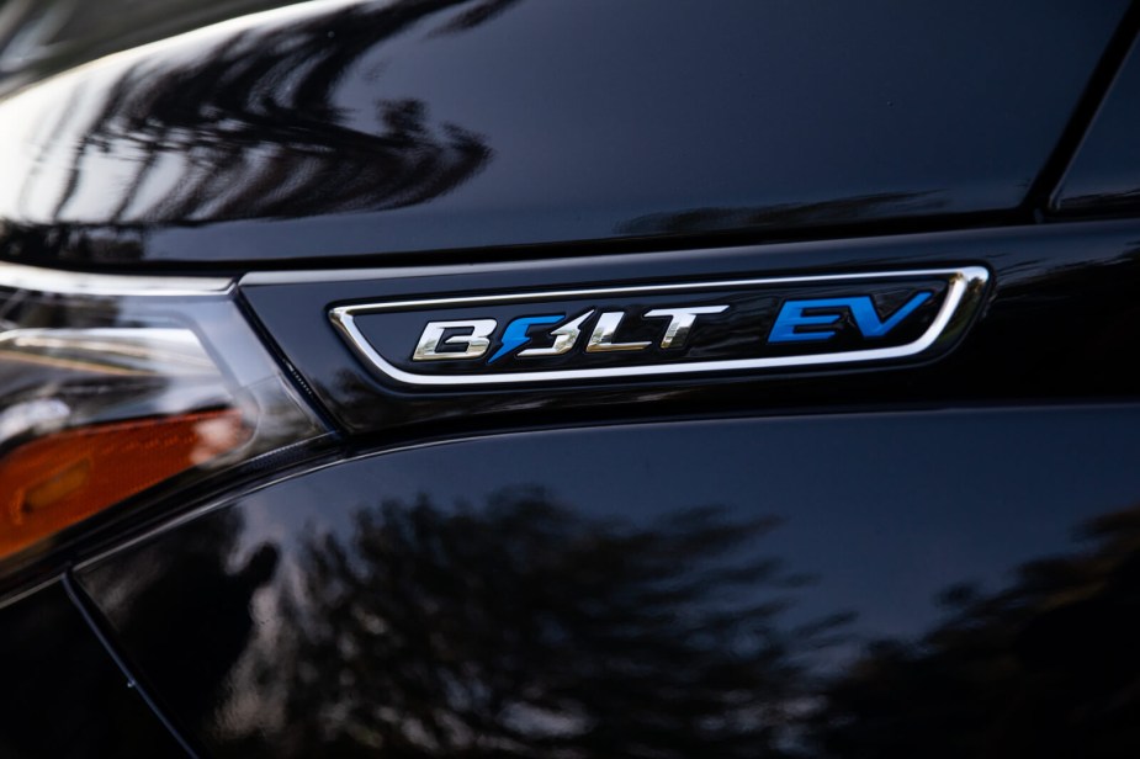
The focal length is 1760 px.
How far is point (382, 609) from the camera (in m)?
0.596
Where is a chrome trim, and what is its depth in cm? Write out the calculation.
Position in the image: (940, 325)
Endpoints: (354, 345), (975, 306)
Apparent size = √((975 − 354)² + (345 − 306)²) = 622 px
Real size ≈ 20.6 cm
Distance = focal length × real size / apparent size = 1760 × 20.6 / 622 = 58.3 cm
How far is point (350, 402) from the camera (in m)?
0.603
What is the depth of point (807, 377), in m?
0.585
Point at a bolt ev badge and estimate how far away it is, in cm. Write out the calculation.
Position in the image: (664, 325)
Endpoints: (349, 340), (975, 311)
Apparent size = √((975 − 349)² + (340 − 311)²) = 627 px
Real size ≈ 21.0 cm
Distance = focal length × real size / apparent size = 1760 × 21.0 / 627 = 58.9 cm
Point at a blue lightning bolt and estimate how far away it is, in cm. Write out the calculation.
Position in the image: (520, 333)
Endpoints: (487, 361), (565, 314)
Apparent size = √((565 − 487)² + (361 − 314)²) = 91 px
Real size ≈ 3.1 cm
Distance = focal length × real size / apparent size = 1760 × 3.1 / 91 = 60.0 cm
